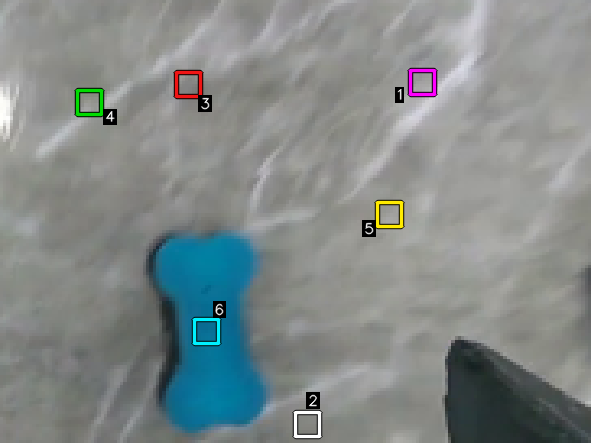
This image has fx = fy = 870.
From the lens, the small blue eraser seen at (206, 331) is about 12 in away.
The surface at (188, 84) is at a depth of 13 in.
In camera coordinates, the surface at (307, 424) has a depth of 14 in.
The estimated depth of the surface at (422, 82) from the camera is 14 in.
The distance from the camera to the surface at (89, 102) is 12 in.
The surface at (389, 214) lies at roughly 14 in from the camera.
